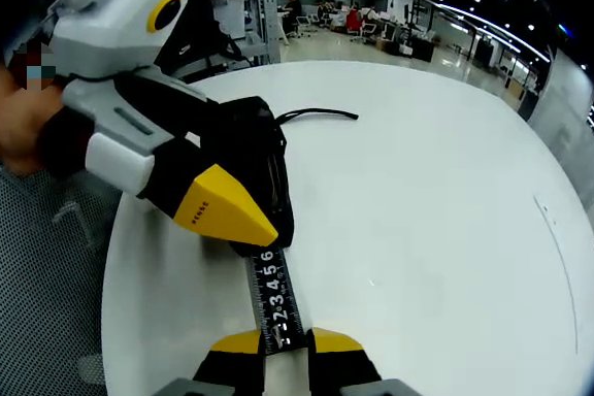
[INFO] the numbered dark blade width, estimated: 0.9 in.
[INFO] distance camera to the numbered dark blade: 4.6 in.
